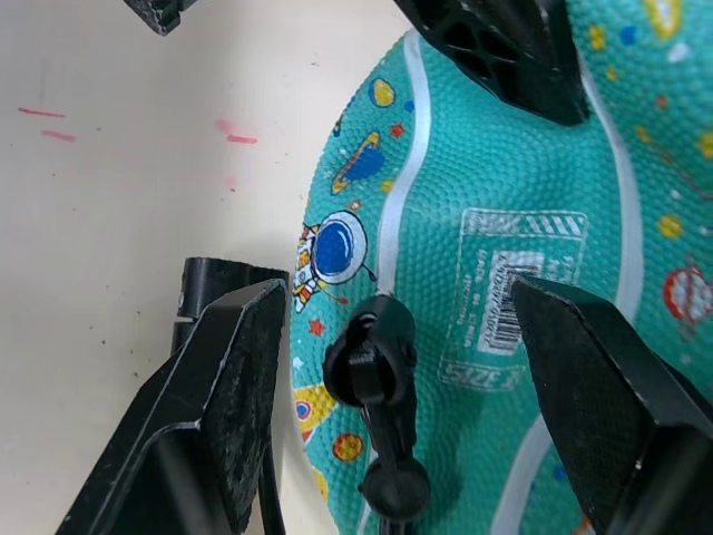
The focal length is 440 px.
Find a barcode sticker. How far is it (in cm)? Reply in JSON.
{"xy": [498, 339], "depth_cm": 11.8}
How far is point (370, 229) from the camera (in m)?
0.131
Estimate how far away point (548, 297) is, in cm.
8.9
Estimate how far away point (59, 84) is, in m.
0.208
